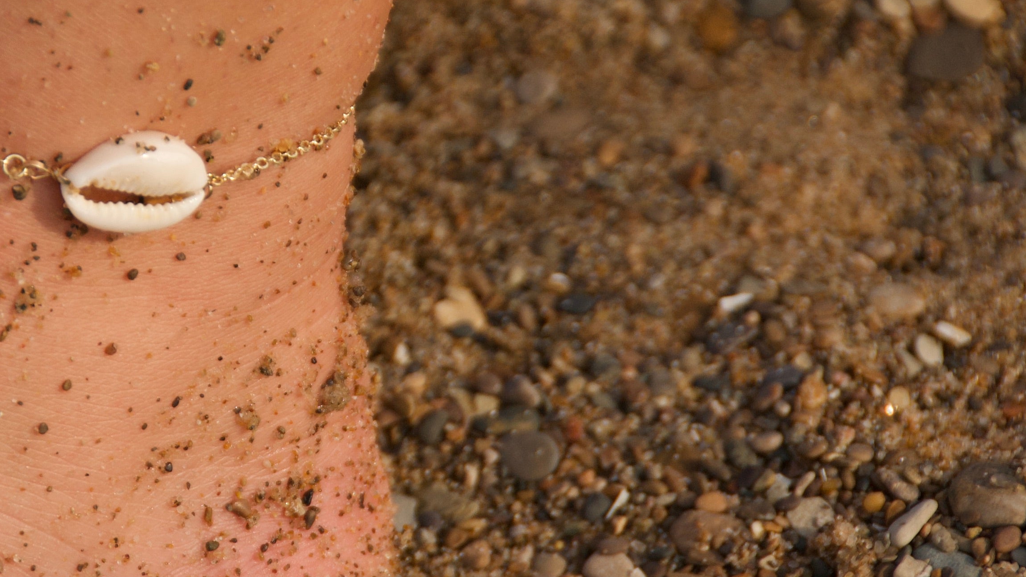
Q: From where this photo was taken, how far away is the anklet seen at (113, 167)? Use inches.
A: 13.0 inches
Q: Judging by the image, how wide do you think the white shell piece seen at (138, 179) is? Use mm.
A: 13 millimeters
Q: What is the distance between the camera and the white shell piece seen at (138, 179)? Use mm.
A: 331 millimeters
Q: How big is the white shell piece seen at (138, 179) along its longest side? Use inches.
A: 0.7 inches
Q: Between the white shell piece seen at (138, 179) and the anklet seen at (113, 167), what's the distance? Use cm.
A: 0.4 centimeters
